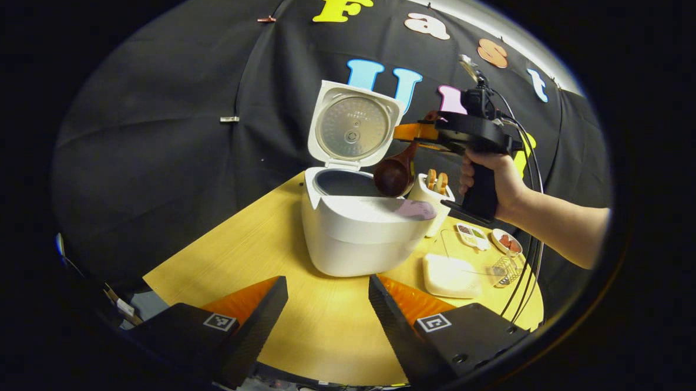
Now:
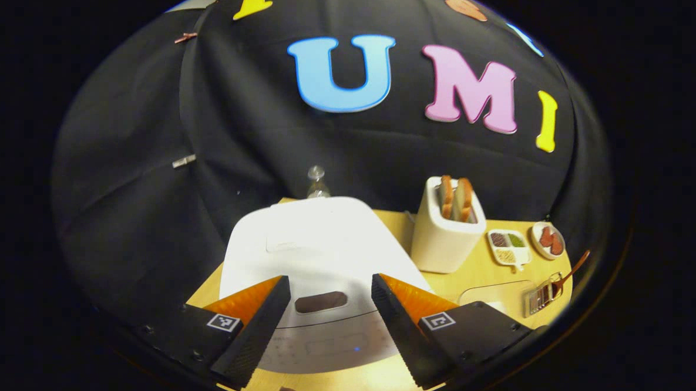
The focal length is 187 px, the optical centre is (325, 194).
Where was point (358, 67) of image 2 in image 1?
[391, 91]
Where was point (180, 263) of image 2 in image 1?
[184, 209]
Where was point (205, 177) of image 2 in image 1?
[240, 138]
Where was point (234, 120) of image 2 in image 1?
[286, 101]
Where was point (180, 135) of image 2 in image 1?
[234, 98]
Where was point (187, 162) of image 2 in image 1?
[231, 121]
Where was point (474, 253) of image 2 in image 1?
[445, 232]
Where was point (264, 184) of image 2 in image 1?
[288, 157]
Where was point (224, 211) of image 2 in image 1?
[245, 172]
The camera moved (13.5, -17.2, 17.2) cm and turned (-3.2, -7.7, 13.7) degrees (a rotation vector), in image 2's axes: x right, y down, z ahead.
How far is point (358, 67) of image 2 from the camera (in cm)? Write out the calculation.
Match in image 1: (391, 91)
Lens distortion: too large to triangulate
Depth by eye: about 41.9 cm
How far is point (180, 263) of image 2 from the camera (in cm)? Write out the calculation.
Match in image 1: (184, 209)
Lens distortion: too large to triangulate
Depth by eye: about 59.4 cm
